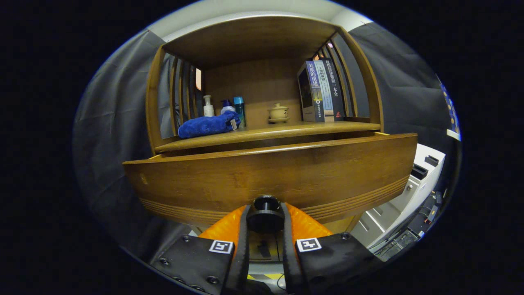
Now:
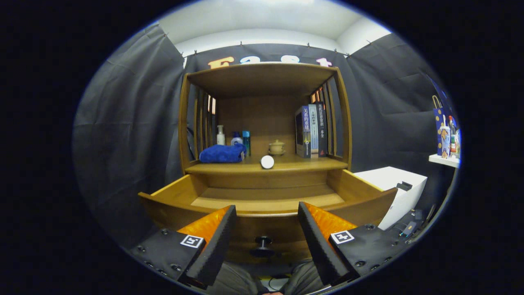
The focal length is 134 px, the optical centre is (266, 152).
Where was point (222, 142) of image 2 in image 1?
[210, 114]
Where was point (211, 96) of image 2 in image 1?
[194, 67]
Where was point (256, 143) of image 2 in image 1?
[252, 111]
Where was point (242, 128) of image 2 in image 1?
[234, 96]
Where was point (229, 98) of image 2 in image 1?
[217, 67]
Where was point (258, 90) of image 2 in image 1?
[250, 52]
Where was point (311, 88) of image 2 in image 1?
[312, 48]
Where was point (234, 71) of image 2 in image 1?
[217, 30]
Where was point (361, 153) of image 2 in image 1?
hidden
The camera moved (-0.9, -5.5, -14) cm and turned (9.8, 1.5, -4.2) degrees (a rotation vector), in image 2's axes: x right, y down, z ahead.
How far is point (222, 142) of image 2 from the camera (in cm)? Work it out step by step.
In image 1: (210, 114)
Lens distortion: too large to triangulate
Depth by eye ≈ 71.0 cm
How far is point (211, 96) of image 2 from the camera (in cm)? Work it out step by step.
In image 1: (194, 67)
Lens distortion: too large to triangulate
Depth by eye ≈ 64.0 cm
